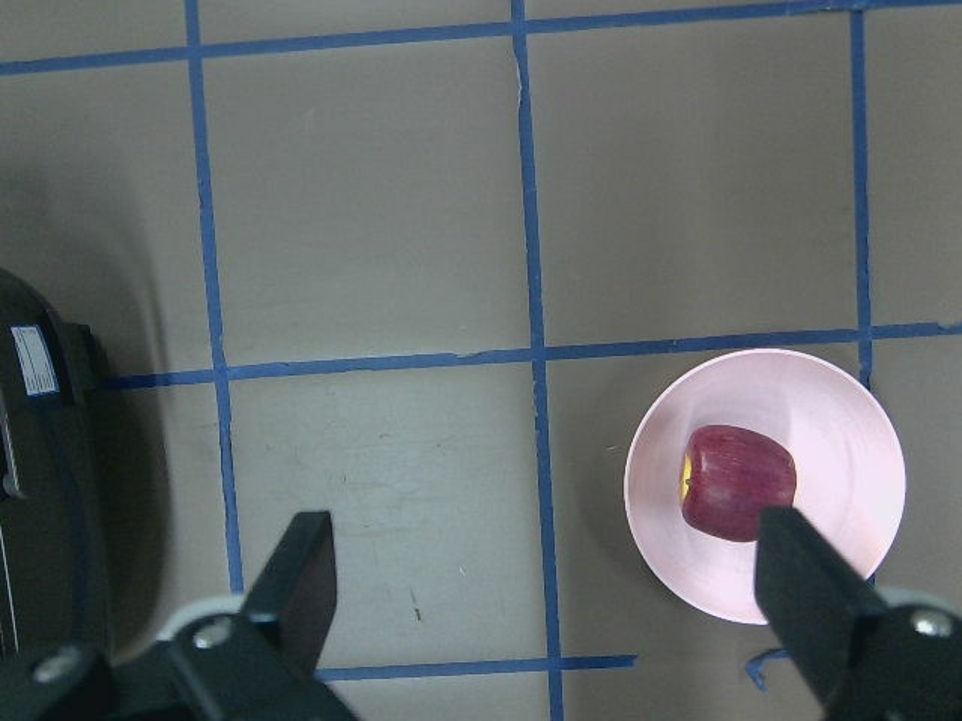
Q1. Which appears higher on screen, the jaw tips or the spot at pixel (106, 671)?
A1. the jaw tips

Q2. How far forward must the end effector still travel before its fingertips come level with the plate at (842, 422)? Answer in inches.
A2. 13.7 inches

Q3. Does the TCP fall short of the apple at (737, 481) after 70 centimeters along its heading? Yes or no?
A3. no

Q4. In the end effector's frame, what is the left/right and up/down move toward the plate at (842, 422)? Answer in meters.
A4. right: 0.235 meters; down: 0.081 meters

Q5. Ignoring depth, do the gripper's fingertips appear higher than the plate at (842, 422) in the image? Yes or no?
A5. no

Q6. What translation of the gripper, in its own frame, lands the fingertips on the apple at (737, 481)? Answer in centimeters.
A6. right: 13.8 centimeters; down: 9.9 centimeters; forward: 27.8 centimeters

